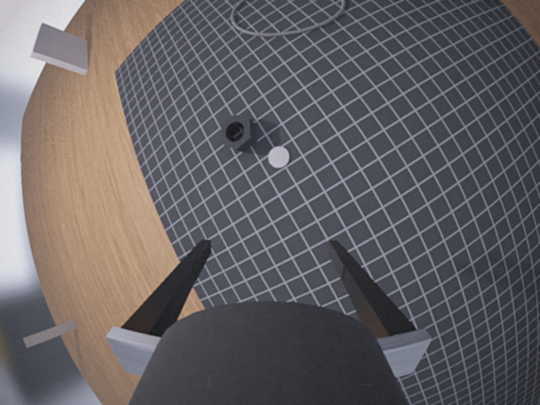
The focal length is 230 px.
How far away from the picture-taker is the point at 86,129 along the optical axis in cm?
146.6

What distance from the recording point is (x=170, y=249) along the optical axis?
3.745 ft

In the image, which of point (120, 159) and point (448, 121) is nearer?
point (448, 121)

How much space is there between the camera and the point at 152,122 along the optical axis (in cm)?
33.3

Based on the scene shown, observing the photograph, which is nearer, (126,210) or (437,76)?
(437,76)

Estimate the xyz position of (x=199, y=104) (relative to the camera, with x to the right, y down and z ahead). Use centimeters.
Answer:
(-10.0, -13.9, 30.0)

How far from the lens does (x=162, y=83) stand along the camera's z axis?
1.069 feet

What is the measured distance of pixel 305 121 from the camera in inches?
9.94

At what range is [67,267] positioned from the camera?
5.576ft

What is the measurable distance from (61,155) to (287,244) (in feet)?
8.688

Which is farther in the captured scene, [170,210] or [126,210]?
[126,210]

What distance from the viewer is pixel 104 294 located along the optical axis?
4.713 ft

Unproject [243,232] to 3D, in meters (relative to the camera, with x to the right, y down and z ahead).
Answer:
(-0.033, 0.037, 0.282)

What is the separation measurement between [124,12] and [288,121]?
2477 millimetres

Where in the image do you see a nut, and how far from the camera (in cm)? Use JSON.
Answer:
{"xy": [231, 129], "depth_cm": 27.3}

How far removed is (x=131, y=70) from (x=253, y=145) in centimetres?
33.7

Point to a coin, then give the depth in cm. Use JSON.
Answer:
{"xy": [278, 157], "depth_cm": 26.2}

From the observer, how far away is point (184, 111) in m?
0.309

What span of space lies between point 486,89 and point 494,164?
3.71 inches
